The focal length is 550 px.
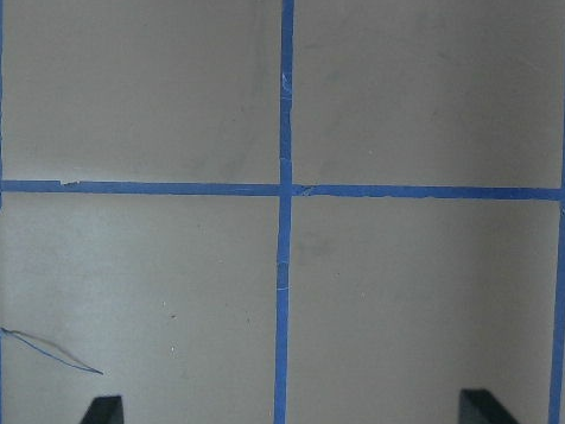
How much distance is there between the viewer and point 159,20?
17.81 inches

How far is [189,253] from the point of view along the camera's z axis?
467mm

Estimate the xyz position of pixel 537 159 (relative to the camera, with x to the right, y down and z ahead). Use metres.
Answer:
(0.214, -0.044, 0.480)

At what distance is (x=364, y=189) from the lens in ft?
1.552

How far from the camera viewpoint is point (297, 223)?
471mm

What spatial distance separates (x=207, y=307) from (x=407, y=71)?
0.261 meters

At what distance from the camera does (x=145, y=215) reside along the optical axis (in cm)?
46.3

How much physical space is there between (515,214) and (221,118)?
263mm

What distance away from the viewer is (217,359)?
1.558 ft

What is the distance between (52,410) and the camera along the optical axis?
0.469 m

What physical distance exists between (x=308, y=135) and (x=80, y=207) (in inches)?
7.96

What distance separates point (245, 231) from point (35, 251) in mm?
180

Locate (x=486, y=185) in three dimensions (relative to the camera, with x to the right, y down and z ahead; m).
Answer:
(0.172, -0.022, 0.479)

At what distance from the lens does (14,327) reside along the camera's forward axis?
0.463m

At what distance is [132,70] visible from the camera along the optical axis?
454 mm

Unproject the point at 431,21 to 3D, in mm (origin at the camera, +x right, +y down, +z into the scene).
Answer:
(124, -158, 467)

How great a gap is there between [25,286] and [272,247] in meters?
0.214

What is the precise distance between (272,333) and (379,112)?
0.684ft
